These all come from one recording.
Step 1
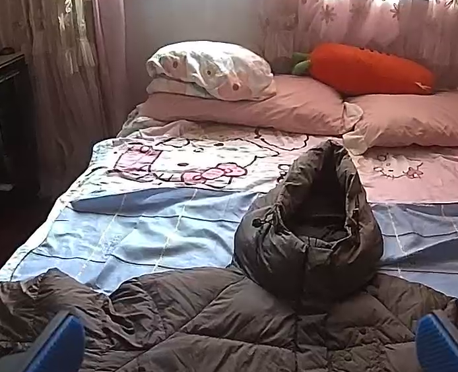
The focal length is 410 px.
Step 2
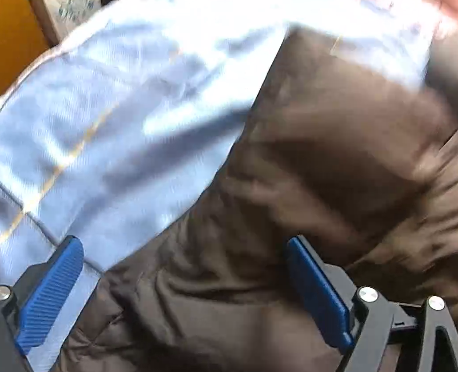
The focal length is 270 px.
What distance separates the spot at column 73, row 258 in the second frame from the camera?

Approximately 9.7 cm.

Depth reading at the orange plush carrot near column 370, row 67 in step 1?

Its depth is about 137.9 cm.

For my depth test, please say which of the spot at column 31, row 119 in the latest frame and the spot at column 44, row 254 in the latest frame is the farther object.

The spot at column 31, row 119 in the latest frame is farther.

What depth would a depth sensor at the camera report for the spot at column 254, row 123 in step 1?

About 127.9 cm from the camera.

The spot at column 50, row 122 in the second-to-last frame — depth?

Maybe 170.1 cm.

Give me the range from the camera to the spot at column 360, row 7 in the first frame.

Estimated at 138.4 cm.

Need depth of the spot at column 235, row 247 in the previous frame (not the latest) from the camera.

Around 73.2 cm.

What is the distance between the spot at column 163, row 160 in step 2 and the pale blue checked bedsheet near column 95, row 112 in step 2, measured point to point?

roughly 8.9 cm

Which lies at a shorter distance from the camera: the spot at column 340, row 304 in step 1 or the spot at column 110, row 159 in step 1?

Should be the spot at column 340, row 304 in step 1.

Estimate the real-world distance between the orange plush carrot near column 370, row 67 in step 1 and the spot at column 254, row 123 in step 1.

Approximately 50.1 cm.

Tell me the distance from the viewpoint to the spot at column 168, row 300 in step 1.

59.9 cm.

